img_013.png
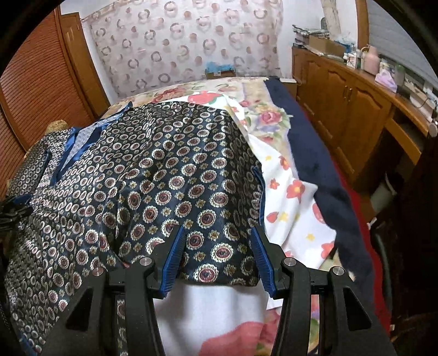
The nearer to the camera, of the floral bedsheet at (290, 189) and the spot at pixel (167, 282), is the spot at pixel (167, 282).
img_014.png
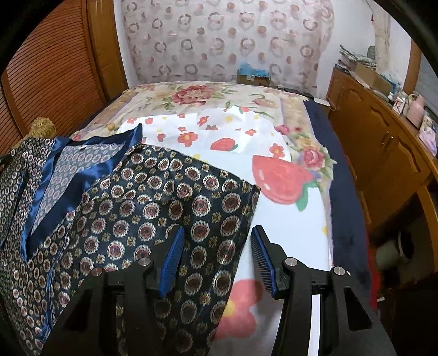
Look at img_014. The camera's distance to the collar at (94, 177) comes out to 0.138m.
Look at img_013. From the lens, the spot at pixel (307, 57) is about 1.052m away.
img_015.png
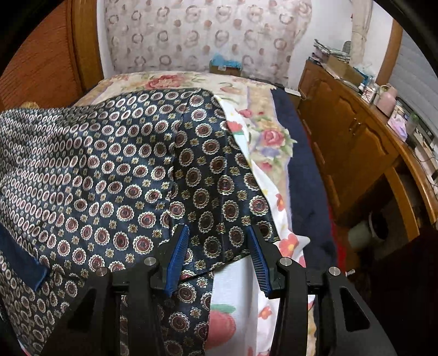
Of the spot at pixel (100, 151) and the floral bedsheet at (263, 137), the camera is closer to the spot at pixel (100, 151).
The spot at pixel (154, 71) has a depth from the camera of 1.001m.
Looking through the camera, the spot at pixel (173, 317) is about 0.092m away.
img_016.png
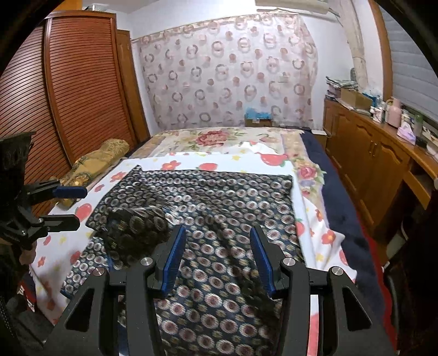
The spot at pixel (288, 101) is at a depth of 1.647m.
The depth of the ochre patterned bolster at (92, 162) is 0.427m.
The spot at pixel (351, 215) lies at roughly 0.497m from the camera.
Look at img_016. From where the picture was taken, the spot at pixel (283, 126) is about 1.826m away.
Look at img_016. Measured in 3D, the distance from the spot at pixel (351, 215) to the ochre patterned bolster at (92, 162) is 0.928m.
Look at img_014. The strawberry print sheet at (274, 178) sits 0.143m from the camera.
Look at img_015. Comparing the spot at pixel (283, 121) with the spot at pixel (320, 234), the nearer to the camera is the spot at pixel (320, 234).
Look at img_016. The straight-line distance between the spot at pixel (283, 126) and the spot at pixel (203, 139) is 1.101m.
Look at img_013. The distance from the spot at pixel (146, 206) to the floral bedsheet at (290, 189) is 0.318m.
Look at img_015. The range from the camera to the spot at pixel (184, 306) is 0.098m.
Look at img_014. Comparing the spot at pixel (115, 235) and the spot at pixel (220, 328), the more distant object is the spot at pixel (115, 235).
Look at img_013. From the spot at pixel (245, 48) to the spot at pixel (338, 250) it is 1.891m.
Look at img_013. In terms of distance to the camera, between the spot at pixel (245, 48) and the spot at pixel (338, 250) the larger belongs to the spot at pixel (245, 48).
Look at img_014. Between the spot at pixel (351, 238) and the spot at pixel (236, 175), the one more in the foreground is the spot at pixel (236, 175).
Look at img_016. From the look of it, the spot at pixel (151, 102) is 1.986m from the camera.
